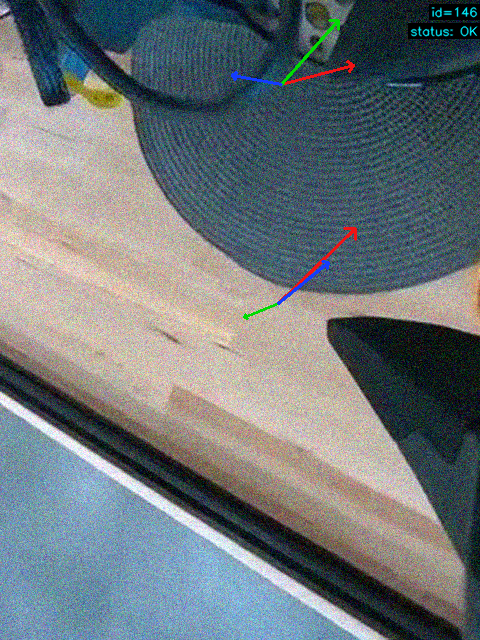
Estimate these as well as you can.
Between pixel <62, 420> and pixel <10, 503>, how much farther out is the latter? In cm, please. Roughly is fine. 114 centimetres
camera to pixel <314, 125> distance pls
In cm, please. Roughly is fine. 38 centimetres
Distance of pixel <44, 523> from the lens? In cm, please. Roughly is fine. 156 centimetres
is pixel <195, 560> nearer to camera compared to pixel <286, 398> No
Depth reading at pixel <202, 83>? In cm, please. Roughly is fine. 42 centimetres
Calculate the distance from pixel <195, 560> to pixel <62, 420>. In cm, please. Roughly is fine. 102 centimetres
